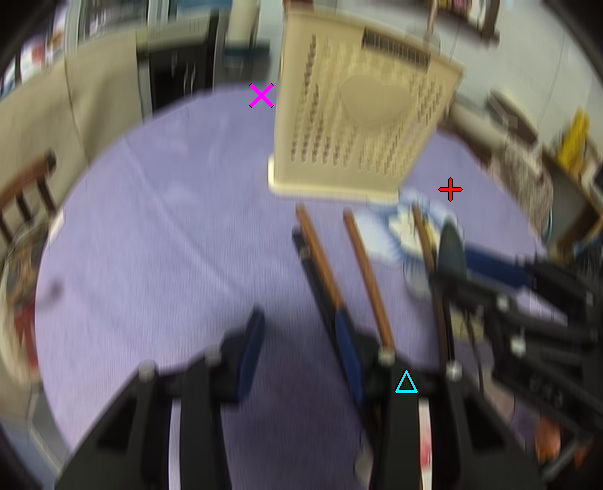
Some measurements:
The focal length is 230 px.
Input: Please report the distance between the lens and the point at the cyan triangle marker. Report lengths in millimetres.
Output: 62 millimetres
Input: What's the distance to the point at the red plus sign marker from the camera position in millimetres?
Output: 269 millimetres
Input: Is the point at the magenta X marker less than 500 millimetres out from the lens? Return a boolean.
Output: True
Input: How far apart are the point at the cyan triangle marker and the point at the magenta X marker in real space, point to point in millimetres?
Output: 479 millimetres
